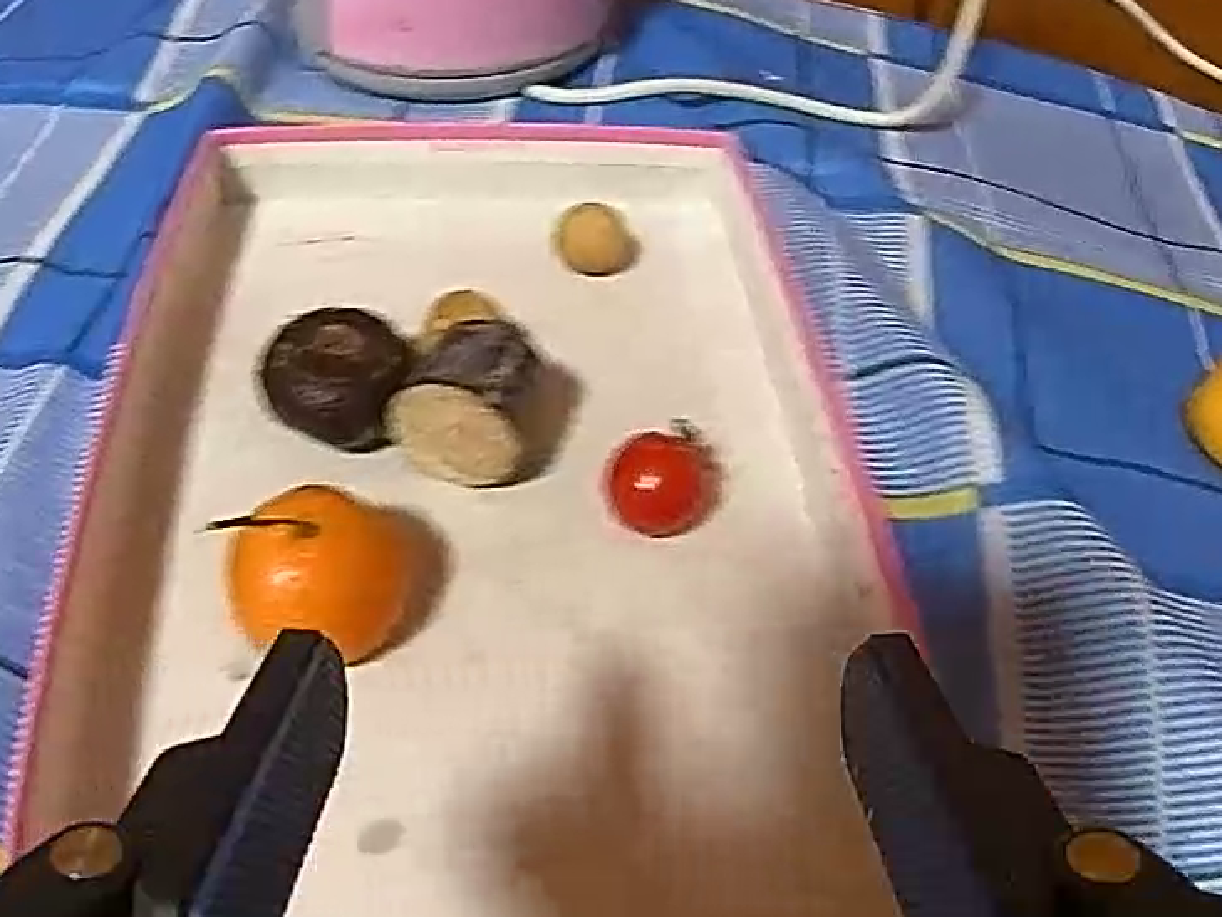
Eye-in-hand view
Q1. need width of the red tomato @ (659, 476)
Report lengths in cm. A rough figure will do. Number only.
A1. 3

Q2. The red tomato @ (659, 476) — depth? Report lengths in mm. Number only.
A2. 248

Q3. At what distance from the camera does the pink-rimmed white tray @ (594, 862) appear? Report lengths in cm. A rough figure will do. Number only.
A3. 20

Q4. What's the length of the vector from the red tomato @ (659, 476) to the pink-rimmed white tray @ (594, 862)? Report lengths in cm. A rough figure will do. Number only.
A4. 9

